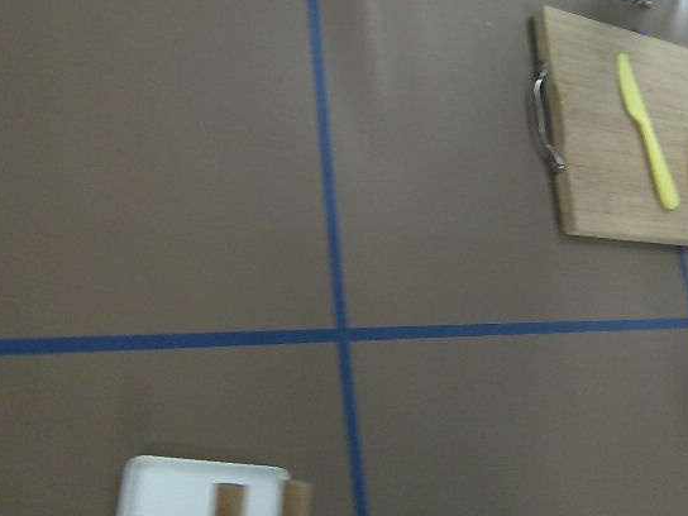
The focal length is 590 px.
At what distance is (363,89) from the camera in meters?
0.504

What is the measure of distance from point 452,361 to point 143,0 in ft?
1.228

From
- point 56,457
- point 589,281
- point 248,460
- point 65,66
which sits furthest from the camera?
point 589,281

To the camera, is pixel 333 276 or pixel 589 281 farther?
pixel 589 281

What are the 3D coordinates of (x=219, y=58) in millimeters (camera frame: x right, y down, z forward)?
(-100, -159, 469)

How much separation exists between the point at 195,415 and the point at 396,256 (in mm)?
195

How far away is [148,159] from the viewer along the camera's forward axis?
0.431 m

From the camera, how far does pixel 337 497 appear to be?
412 mm

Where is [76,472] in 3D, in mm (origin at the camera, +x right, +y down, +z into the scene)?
(-168, 135, 368)

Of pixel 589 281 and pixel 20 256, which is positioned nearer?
pixel 20 256

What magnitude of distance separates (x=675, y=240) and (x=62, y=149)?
54.3 centimetres

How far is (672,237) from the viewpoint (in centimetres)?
56.4

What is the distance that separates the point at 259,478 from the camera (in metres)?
0.396

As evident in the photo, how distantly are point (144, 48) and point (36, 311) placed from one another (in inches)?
8.42

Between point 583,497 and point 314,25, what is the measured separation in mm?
449

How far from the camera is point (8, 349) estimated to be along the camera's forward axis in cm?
37.2

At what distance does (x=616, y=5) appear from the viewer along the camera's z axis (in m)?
0.625

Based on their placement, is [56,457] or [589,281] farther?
[589,281]

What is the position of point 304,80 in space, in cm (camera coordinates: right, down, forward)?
(-3.3, -14.8, 48.8)

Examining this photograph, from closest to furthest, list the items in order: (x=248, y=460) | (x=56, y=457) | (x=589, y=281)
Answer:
1. (x=56, y=457)
2. (x=248, y=460)
3. (x=589, y=281)

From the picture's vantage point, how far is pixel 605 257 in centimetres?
54.0

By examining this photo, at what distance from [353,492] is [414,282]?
0.540 feet

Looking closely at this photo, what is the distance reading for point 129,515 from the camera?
36.7 centimetres
